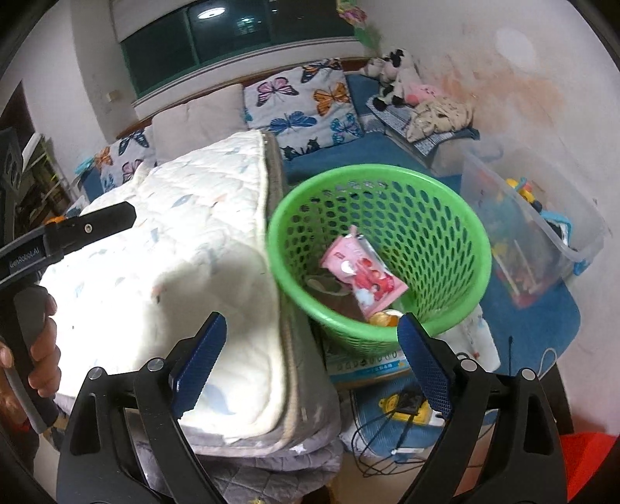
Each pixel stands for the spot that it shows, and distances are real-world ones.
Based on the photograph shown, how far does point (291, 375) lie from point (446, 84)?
1223mm

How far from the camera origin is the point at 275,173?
422mm

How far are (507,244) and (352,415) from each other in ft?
1.691

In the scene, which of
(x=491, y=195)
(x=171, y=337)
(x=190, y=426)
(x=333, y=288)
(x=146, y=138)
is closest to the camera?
(x=190, y=426)

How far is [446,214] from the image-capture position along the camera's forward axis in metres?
0.308

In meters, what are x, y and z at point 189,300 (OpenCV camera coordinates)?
(-0.138, 0.056, 0.239)

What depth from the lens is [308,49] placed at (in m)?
1.425

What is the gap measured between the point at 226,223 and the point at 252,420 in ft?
0.833

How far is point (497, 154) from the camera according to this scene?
53.8cm

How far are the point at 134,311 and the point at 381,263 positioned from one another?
360 mm

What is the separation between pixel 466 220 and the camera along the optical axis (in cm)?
27.0

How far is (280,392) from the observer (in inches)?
6.49

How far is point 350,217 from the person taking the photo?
0.402 metres

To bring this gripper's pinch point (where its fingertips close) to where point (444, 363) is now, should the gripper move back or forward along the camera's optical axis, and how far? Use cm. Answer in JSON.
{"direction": "back", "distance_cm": 5.9}

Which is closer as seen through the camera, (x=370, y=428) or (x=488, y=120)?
(x=370, y=428)

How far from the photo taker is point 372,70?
3.373 ft

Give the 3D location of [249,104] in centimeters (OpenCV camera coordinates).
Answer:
(-32.2, -75.2, 103.9)

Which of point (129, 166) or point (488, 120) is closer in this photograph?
point (488, 120)

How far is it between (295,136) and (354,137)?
1.075ft

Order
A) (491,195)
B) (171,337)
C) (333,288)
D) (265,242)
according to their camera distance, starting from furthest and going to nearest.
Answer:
(491,195)
(333,288)
(265,242)
(171,337)

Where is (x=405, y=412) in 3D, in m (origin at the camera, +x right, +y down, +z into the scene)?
(0.149, 0.260, 0.298)

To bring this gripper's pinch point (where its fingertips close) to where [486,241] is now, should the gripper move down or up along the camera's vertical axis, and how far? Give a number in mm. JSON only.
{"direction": "up", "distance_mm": 48}

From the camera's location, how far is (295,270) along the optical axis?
30.4cm

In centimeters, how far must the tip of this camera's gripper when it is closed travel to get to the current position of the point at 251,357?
9.6

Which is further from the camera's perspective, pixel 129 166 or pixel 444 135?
pixel 129 166

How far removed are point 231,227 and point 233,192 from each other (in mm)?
94

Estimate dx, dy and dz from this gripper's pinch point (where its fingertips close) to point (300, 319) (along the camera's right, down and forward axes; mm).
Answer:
(-14, 36, 115)
